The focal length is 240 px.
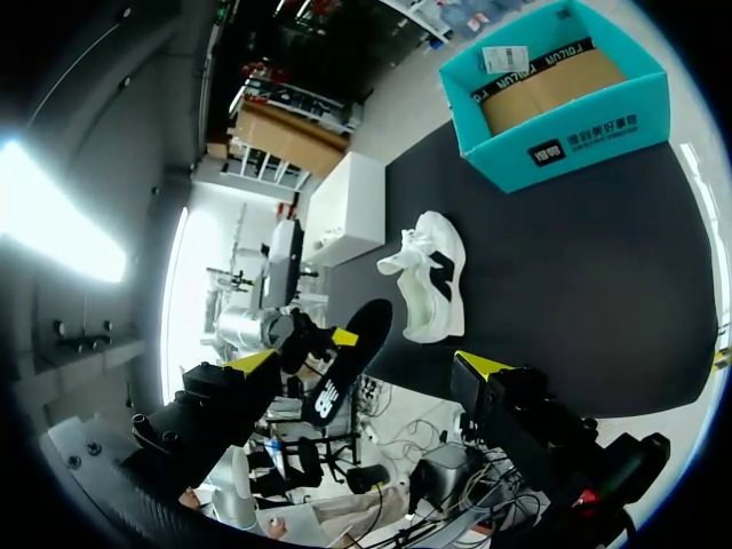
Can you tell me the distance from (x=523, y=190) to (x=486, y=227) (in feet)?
0.359

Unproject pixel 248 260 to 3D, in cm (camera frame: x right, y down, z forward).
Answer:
(-210.0, -16.9, 392.0)

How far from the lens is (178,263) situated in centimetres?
362.4

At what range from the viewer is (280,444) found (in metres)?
1.490

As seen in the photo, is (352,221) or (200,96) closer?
(352,221)

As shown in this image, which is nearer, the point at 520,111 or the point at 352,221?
the point at 520,111

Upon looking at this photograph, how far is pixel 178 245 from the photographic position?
11.923ft

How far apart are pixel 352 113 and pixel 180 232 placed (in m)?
3.851

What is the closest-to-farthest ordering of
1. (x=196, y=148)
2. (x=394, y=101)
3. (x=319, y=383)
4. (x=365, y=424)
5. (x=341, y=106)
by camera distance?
(x=319, y=383) → (x=365, y=424) → (x=394, y=101) → (x=341, y=106) → (x=196, y=148)

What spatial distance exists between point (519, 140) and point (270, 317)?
0.553 meters

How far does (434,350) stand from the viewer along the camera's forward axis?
509 millimetres

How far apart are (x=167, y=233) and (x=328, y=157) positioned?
346.8cm

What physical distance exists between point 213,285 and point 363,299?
1.368 m

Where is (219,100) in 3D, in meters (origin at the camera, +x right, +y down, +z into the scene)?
(-2.979, -3.399, 3.262)

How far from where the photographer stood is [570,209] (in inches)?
11.50

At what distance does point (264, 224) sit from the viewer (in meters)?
4.768

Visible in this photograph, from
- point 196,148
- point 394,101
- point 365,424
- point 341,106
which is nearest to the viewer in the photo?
point 365,424

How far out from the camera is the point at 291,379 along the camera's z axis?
245.0 cm

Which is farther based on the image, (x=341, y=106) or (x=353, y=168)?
(x=341, y=106)

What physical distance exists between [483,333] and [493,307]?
0.178 feet

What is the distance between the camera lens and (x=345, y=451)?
1.928 m

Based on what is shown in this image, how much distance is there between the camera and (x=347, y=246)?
769mm

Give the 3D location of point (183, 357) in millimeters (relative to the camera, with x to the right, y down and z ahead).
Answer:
(-3485, 1659, 3382)
